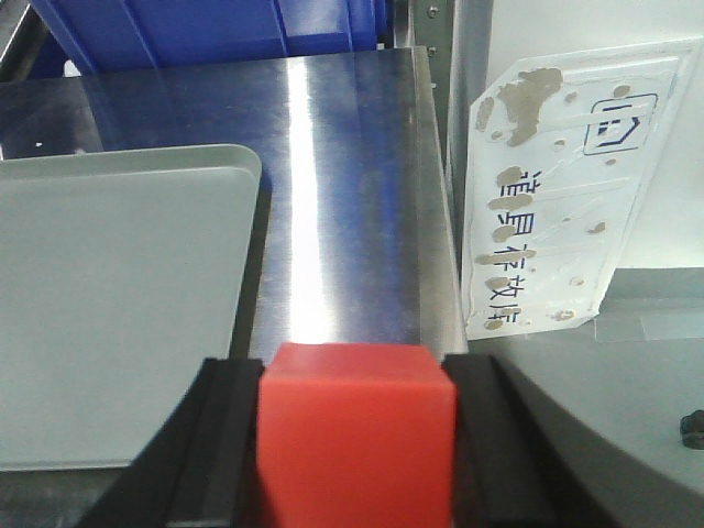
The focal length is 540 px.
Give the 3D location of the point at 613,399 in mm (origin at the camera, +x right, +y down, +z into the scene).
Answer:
(513, 303, 1077)

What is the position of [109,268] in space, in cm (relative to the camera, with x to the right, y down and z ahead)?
(-16.3, 1.6, 36.9)

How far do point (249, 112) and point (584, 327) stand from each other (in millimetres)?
971

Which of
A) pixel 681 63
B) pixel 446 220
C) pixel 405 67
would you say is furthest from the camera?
pixel 681 63

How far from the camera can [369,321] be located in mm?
327

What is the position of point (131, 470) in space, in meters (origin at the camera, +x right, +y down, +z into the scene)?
(-0.032, 0.032, 0.079)

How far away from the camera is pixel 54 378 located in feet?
1.05

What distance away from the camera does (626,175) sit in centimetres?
87.8

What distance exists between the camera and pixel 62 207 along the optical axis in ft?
1.37

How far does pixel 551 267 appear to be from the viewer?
1.03 m

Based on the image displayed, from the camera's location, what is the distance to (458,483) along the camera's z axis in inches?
3.58

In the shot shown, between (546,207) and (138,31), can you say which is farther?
(546,207)

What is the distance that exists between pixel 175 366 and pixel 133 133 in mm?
255

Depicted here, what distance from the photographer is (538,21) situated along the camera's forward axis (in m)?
0.71

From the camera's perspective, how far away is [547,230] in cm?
95.2

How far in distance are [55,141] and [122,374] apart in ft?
0.89

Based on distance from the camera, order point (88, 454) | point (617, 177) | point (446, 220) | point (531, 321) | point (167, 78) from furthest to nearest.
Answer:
1. point (531, 321)
2. point (617, 177)
3. point (167, 78)
4. point (446, 220)
5. point (88, 454)

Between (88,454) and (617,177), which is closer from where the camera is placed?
(88,454)

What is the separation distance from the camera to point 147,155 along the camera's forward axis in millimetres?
428

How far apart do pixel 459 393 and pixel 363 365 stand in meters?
0.02

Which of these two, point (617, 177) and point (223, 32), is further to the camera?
point (617, 177)

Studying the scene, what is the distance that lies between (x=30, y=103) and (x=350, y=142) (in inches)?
12.88

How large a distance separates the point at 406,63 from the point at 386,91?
46 mm
